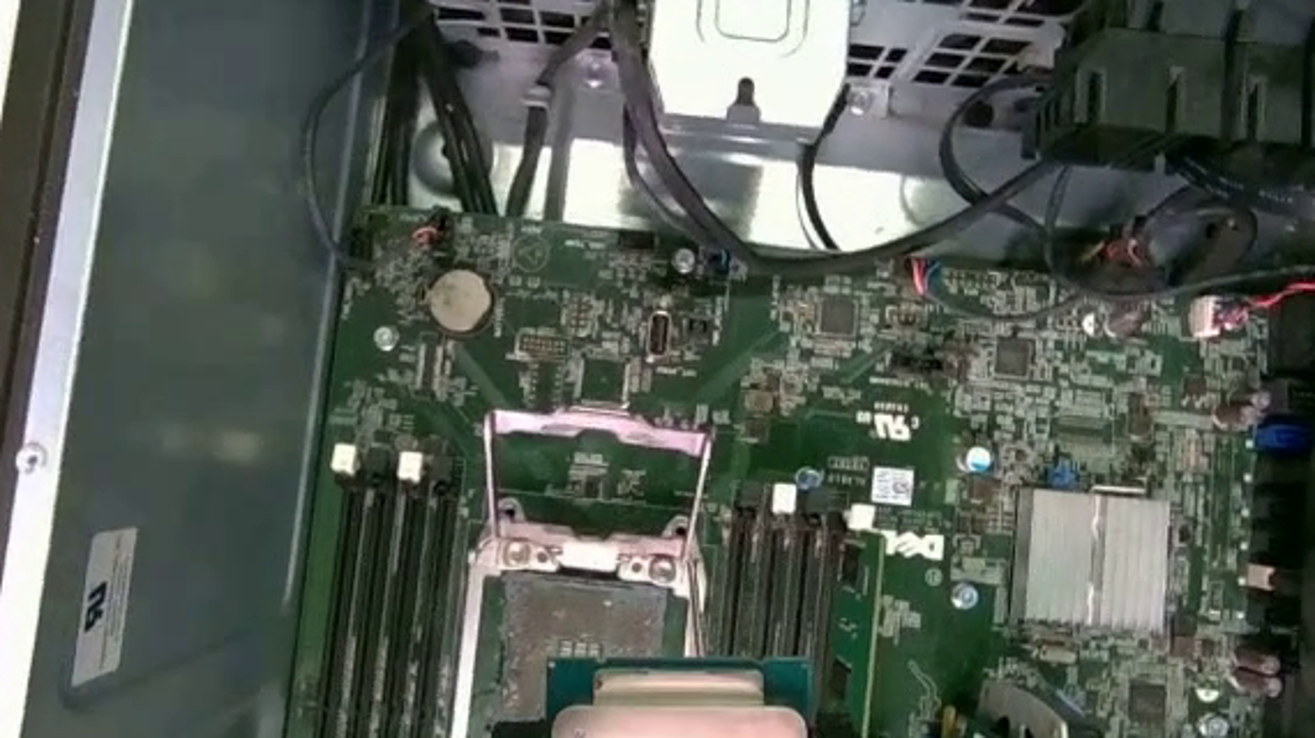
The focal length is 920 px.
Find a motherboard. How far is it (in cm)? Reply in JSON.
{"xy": [868, 480], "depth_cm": 29.5}
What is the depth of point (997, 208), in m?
0.284
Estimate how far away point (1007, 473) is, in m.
0.295
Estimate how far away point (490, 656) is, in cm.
28.9
